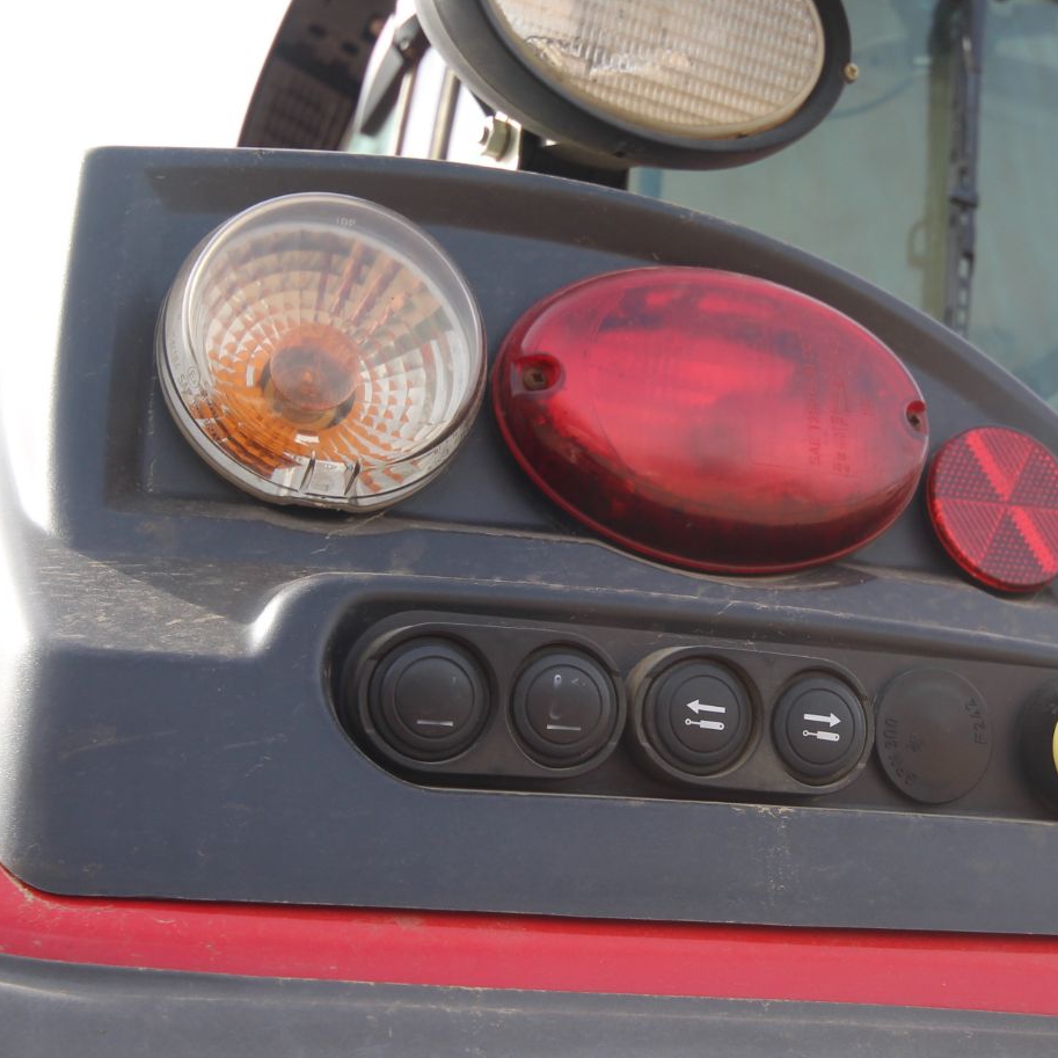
> how long the red brake light lens at pixel [709, 420] is? I need it in inches. Answer in a sentence.
I'd say 6 inches.
> How long would a straight line from the tractor rear light cluster at pixel [581, 400] to the switch panel at pixel [732, 717] be? I need it in inches. Tell me briefly.
approx 5 inches
